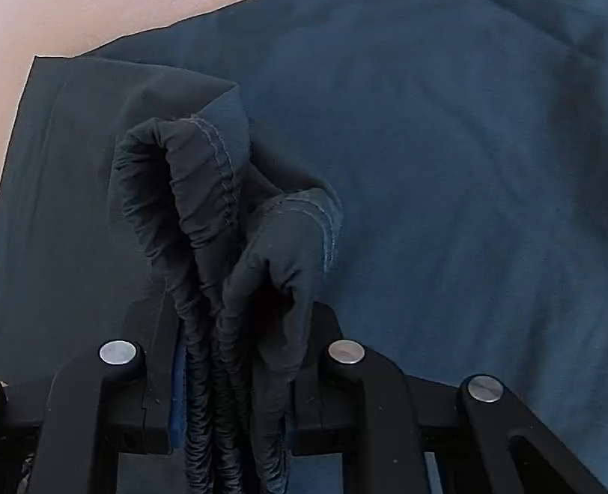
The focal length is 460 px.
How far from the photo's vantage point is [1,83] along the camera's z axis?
317 mm

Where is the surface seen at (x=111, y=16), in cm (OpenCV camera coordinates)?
(-12.0, -14.3, 24.8)

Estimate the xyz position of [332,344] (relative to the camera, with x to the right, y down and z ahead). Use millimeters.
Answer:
(6, 18, 87)

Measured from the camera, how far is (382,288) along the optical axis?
14.9 cm

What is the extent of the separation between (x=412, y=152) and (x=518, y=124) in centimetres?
3.7

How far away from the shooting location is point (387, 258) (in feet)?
0.487

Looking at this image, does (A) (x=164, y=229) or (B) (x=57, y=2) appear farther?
(B) (x=57, y=2)

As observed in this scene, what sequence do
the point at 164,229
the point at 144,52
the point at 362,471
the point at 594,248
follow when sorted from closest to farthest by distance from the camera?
1. the point at 362,471
2. the point at 164,229
3. the point at 594,248
4. the point at 144,52

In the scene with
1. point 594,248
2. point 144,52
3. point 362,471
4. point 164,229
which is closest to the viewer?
point 362,471

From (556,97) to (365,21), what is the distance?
0.077 metres

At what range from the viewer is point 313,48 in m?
0.166

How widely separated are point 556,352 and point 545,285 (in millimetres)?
21

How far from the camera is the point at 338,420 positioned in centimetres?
7.4

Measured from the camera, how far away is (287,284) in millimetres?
83

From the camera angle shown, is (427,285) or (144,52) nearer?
(427,285)

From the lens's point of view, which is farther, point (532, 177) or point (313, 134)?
point (313, 134)

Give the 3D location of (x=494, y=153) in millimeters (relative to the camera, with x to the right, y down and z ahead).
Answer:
(61, -26, 136)

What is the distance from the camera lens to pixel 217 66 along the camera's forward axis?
0.187 meters

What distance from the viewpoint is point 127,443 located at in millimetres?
69

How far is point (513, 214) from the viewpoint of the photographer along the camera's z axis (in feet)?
0.436

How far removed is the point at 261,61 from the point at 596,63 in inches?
5.03

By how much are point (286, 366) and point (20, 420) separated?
4.7 centimetres

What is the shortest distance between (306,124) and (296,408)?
0.370ft
